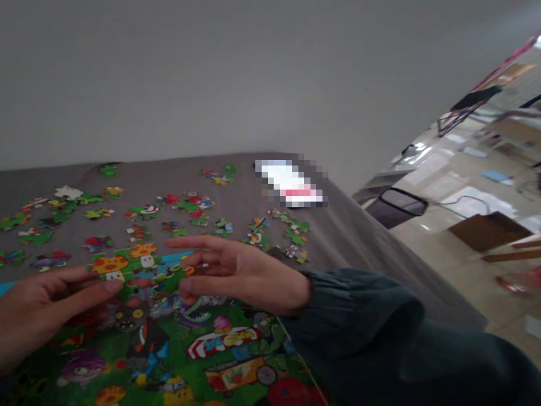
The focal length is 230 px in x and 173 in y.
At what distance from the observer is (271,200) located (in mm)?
414

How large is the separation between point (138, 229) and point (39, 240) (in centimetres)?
12.0

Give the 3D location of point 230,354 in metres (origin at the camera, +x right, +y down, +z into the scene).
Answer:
(-0.036, 0.198, 0.200)

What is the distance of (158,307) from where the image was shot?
20.8cm

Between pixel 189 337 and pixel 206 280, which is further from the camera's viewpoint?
pixel 189 337

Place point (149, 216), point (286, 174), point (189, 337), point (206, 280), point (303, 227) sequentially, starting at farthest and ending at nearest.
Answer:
1. point (286, 174)
2. point (303, 227)
3. point (149, 216)
4. point (189, 337)
5. point (206, 280)

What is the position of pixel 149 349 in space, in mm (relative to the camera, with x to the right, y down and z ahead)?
(-110, 184, 175)

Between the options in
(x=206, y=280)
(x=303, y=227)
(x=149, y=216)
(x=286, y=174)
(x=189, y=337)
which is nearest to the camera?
(x=206, y=280)

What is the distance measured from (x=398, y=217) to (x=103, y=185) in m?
1.420

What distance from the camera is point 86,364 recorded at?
148 mm

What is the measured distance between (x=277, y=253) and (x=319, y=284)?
13.6cm

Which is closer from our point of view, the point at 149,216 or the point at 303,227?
the point at 149,216

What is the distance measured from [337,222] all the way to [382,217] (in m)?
1.132

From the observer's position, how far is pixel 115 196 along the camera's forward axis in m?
0.313

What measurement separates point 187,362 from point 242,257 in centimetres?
14.5

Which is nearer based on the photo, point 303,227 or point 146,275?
point 146,275

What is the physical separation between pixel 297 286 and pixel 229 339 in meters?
0.116

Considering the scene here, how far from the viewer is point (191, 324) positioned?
20.7cm

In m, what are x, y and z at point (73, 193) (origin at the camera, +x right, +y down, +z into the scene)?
(-0.289, -0.023, 0.283)

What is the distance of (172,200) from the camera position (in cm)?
34.4

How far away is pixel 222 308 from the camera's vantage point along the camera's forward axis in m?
0.232

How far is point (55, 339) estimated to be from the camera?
152 millimetres

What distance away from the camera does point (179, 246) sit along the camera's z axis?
20.8cm
